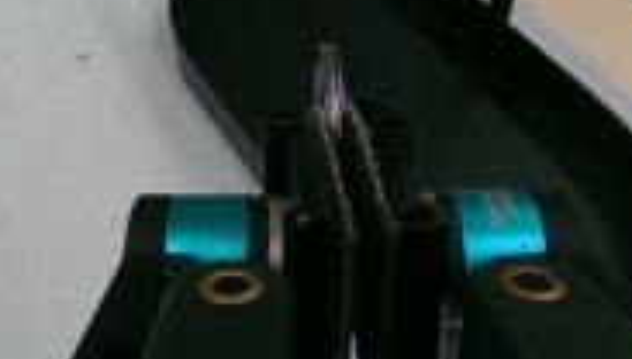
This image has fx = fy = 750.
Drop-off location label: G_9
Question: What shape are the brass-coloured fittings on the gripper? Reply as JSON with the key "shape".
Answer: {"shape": "ring"}

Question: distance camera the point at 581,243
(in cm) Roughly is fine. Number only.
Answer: 9

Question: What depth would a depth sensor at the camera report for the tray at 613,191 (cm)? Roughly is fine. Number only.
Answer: 37

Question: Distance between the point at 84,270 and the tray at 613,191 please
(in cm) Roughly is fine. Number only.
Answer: 25

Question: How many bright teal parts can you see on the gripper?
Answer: Two

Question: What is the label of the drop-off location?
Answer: The drop-off location is labelled G_9.

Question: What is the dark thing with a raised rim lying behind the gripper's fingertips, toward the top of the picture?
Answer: A black tray

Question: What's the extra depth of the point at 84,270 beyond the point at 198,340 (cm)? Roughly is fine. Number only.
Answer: 27

